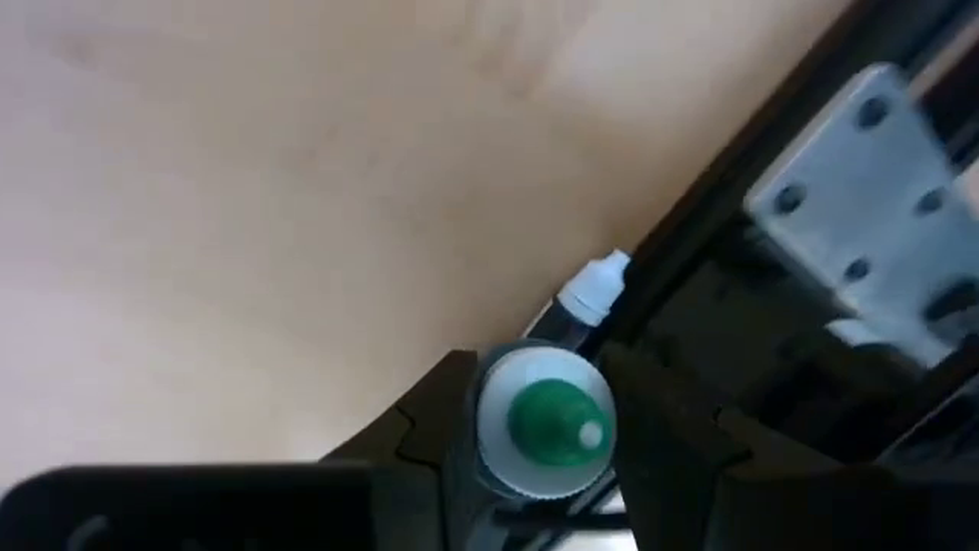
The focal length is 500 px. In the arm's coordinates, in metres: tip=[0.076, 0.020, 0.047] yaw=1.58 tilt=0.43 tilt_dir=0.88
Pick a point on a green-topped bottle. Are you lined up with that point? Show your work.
Green-topped bottle: at (545, 420)
Going straight down, the gripper lands at: (468, 236)
Gap right in the picture ≈ -0.011 m (as if seen from straight overhead; perspective puts the point's pixel right of the landing spot)
Gap up in the picture ≈ 0.012 m (as if seen from straight overhead; perspective puts the point's pixel below the landing spot)
Picture right, in the arm's axes = (cos(yaw), sin(yaw)) = (cos(1.58), sin(1.58)) = (-0.009, 1.000)
Picture up, in the arm's axes = (-sin(yaw), cos(yaw)) = (-1.000, -0.009)
Move = gap right * picture right + gap up * picture up = -0.011 * (-0.009, 1.000) + 0.012 * (-1.000, -0.009) = (-0.012, -0.011) m
New position = tip + move = (0.076, 0.020) + (-0.012, -0.011) = (0.064, 0.009) m
Distance to move = sqrt((-0.012)^2 + (-0.011)^2) = 0.016 m
Lined up (within 0.02 m)? 0.016 < 0.02, so yes
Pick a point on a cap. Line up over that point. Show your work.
Cap: at (497, 444)
Going straight down, the gripper lands at: (468, 236)
Gap right in the picture ≈ -0.018 m (as if seen from straight overhead; perspective puts the point's pixel right of the landing spot)
Gap up in the picture ≈ 0.008 m (as if seen from straight overhead; perspective puts the point's pixel below the landing spot)
Picture right, in the arm's axes = (cos(yaw), sin(yaw)) = (cos(1.58), sin(1.58)) = (-0.009, 1.000)
Picture up, in the arm's axes = (-sin(yaw), cos(yaw)) = (-1.000, -0.009)
Move = gap right * picture right + gap up * picture up = -0.018 * (-0.009, 1.000) + 0.008 * (-1.000, -0.009) = (-0.008, -0.018) m
New position = tip + move = (0.076, 0.020) + (-0.008, -0.018) = (0.068, 0.002) m
Distance to move = sqrt((-0.008)^2 + (-0.018)^2) = 0.01970 m
Lined up already (within 0.02 m)? 0.01970 < 0.02, so yes
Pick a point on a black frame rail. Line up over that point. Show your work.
Black frame rail: at (661, 257)
Going straight down, the gripper lands at: (468, 236)
Gap right in the picture ≈ 0.063 m
Gap up in the picture ≈ -0.014 m
Picture right, in the arm's axes = (cos(yaw), sin(yaw)) = (cos(1.58), sin(1.58)) = (-0.009, 1.000)
Picture up, in the arm's axes = (-sin(yaw), cos(yaw)) = (-1.000, -0.009)
Move = gap right * picture right + gap up * picture up = 0.063 * (-0.009, 1.000) + (-0.014) * (-1.000, -0.009) = (0.013, 0.063) m
New position = tip + move = (0.076, 0.020) + (0.013, 0.063) = (0.089, 0.083) m
Distance to move = sqrt(0.013^2 + 0.063^2) = 0.064 m
Lined up already (within 0.02 m)? 0.064 >= 0.02, so no
